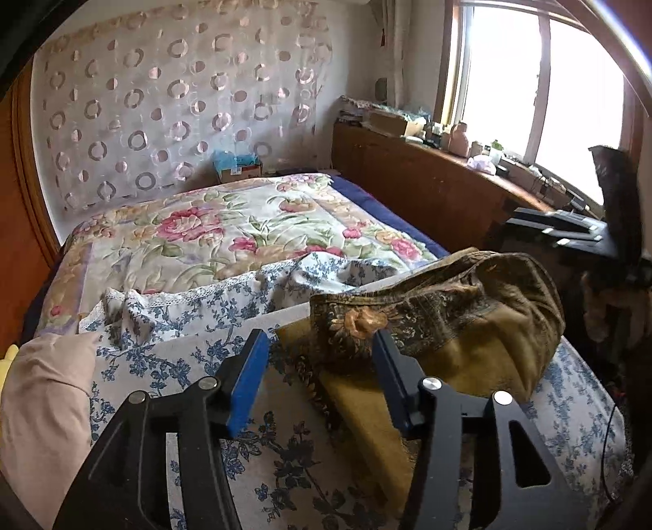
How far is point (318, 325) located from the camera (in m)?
0.167

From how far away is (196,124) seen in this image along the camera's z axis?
1319mm

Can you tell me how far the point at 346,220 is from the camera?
913 millimetres

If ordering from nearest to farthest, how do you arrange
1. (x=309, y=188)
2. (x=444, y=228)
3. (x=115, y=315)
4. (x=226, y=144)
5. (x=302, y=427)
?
(x=302, y=427) < (x=115, y=315) < (x=309, y=188) < (x=444, y=228) < (x=226, y=144)

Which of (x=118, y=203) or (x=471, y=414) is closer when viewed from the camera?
(x=471, y=414)

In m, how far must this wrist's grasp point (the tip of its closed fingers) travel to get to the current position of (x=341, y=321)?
0.037

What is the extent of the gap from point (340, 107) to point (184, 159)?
4.189ft

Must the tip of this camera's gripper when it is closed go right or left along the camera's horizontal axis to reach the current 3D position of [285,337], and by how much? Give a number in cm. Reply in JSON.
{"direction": "left", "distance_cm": 2.6}

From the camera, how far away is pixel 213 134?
142.6cm

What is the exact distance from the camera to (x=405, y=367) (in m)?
0.084

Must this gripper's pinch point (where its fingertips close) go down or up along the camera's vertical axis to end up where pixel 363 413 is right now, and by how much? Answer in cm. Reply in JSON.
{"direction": "down", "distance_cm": 5.1}

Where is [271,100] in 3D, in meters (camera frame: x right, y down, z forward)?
(-0.338, -1.238, 1.461)

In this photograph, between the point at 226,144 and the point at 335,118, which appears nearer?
the point at 226,144

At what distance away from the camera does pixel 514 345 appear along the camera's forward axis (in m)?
0.146

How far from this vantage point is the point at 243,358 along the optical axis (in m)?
0.092

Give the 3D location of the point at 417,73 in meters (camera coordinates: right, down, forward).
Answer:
(0.752, -1.533, 1.360)

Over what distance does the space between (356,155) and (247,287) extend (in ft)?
5.054

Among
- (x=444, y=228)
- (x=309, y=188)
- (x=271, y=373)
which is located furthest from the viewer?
(x=444, y=228)

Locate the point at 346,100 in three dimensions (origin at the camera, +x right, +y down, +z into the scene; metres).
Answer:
(0.214, -1.394, 1.659)

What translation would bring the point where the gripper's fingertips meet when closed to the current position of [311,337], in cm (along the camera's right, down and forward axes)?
(-0.6, 1.0, 4.6)

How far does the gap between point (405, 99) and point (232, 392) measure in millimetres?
2163

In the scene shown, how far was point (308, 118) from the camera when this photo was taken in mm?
1680

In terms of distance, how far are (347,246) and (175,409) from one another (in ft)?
2.394

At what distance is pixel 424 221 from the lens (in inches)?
55.04

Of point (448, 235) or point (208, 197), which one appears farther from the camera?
point (448, 235)

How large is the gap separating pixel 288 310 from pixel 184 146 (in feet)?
5.530

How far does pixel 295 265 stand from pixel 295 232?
21.5 centimetres
